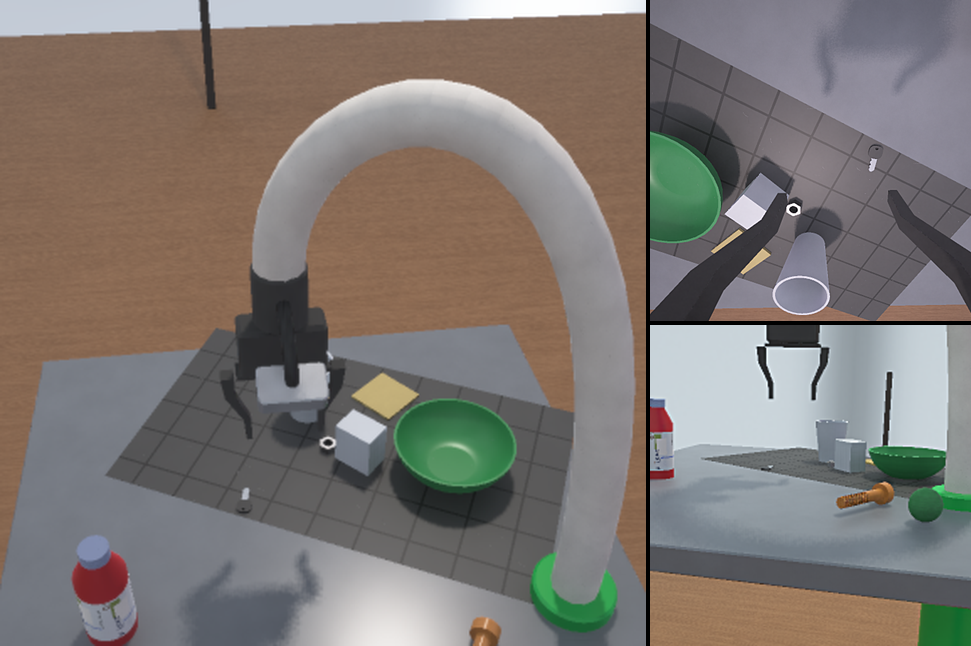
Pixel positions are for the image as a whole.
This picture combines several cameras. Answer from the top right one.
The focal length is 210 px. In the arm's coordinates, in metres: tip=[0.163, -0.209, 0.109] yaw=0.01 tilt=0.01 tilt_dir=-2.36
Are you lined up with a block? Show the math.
Block: at (754, 202)
Spot straight below the gripper: (837, 142)
Error right in the picture ≈ -0.097 m
Error up in the picture ≈ -0.052 m
Picture right, in the arm's axes = (cos(yaw), sin(yaw)) = (cos(0.01), sin(0.01)) = (1.000, 0.010)
Picture up, in the arm's axes = (-sin(yaw), cos(yaw)) = (-0.010, 1.000)
Move = error right · picture right + error up · picture up = -0.097 · (1.000, 0.010) + (-0.052) · (-0.010, 1.000) = (-0.096, -0.053) m
Target = tip + move = (0.163, -0.209) + (-0.096, -0.053) = (0.067, -0.262) m
Length of the move = √((-0.096)² + (-0.053)²) = 0.110 m
Lined up (within 0.02 m)? 0.110 ≥ 0.02, so no
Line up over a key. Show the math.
Key: at (875, 156)
Spot straight below the gripper: (837, 142)
Error right in the picture ≈ 0.050 m
Error up in the picture ≈ -0.018 m
Picture right, in the arm's axes = (cos(yaw), sin(yaw)) = (cos(0.01), sin(0.01)) = (1.000, 0.010)
Picture up, in the arm's axes = (-sin(yaw), cos(yaw)) = (-0.010, 1.000)
Move = error right · picture right + error up · picture up = 0.050 · (1.000, 0.010) + (-0.018) · (-0.010, 1.000) = (0.050, -0.017) m
Target = tip + move = (0.163, -0.209) + (0.050, -0.017) = (0.213, -0.226) m
Length of the move = √(0.050² + (-0.017)²) = 0.053 m
Lined up to begin with (within 0.02 m)? 0.053 ≥ 0.02, so no
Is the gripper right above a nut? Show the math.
Nut: at (792, 211)
Spot straight below the gripper: (837, 142)
Error right in the picture ≈ -0.067 m
Error up in the picture ≈ -0.101 m
Picture right, in the arm's axes = (cos(yaw), sin(yaw)) = (cos(0.01), sin(0.01)) = (1.000, 0.010)
Picture up, in the arm's axes = (-sin(yaw), cos(yaw)) = (-0.010, 1.000)
Move = error right · picture right + error up · picture up = -0.067 · (1.000, 0.010) + (-0.101) · (-0.010, 1.000) = (-0.066, -0.102) m
Target = tip + move = (0.163, -0.209) + (-0.066, -0.102) = (0.097, -0.311) m
Length of the move = √((-0.066)² + (-0.102)²) = 0.121 m
Lined up (within 0.02 m)? 0.121 ≥ 0.02, so no
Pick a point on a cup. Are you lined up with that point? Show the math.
Cup: at (803, 266)
Spot straight below the gripper: (837, 142)
Error right in the picture ≈ -0.044 m
Error up in the picture ≈ -0.138 m
Picture right, in the arm's axes = (cos(yaw), sin(yaw)) = (cos(0.01), sin(0.01)) = (1.000, 0.010)
Picture up, in the arm's axes = (-sin(yaw), cos(yaw)) = (-0.010, 1.000)
Move = error right · picture right + error up · picture up = -0.044 · (1.000, 0.010) + (-0.138) · (-0.010, 1.000) = (-0.043, -0.138) m
Target = tip + move = (0.163, -0.209) + (-0.043, -0.138) = (0.120, -0.347) m
Length of the move = √((-0.043)² + (-0.138)²) = 0.145 m
Lined up (within 0.02 m)? 0.145 ≥ 0.02, so no
